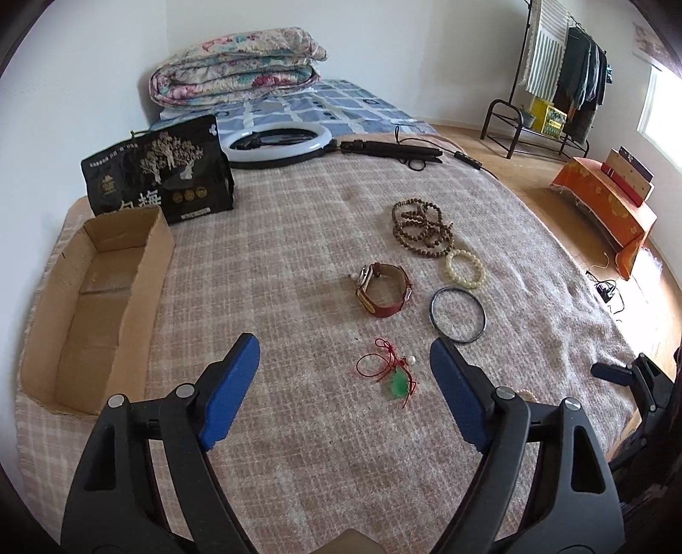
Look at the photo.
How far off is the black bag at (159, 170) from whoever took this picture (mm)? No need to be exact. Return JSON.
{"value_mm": 283}
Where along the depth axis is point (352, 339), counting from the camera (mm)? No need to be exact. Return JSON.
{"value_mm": 243}
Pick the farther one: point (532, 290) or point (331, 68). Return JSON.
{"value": "point (331, 68)"}
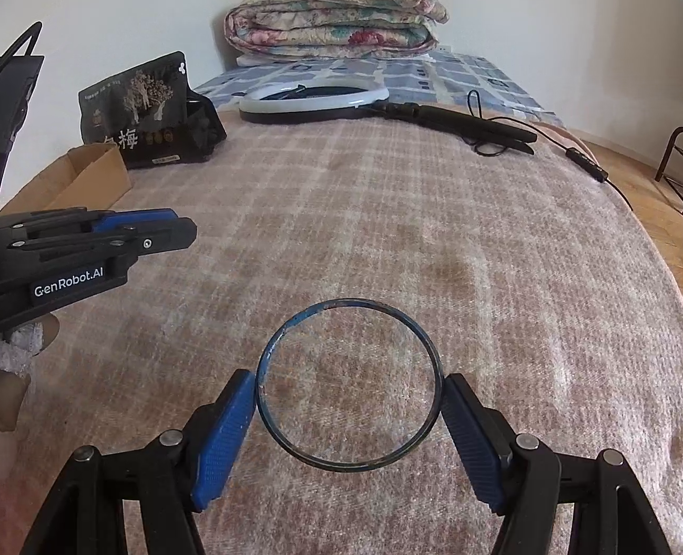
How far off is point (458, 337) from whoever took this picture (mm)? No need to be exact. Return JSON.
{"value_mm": 179}
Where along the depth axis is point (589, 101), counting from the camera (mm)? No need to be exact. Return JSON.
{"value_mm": 1118}
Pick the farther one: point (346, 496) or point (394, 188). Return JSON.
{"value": "point (394, 188)"}
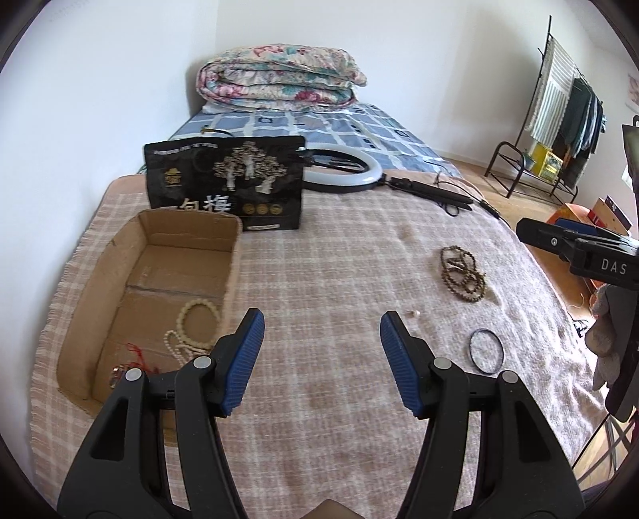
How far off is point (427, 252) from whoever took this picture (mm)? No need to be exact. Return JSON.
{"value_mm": 388}
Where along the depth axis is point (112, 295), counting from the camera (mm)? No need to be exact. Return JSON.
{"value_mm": 223}
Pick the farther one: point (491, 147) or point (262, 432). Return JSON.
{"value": "point (491, 147)"}
